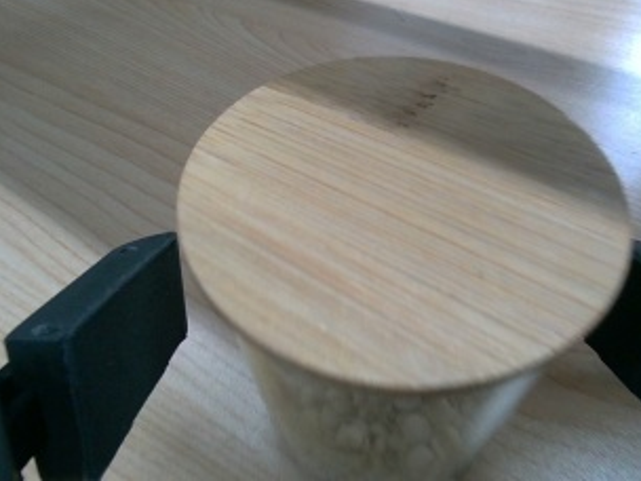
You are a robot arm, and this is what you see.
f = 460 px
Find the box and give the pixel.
not in frame

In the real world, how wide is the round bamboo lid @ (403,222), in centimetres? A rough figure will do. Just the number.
6

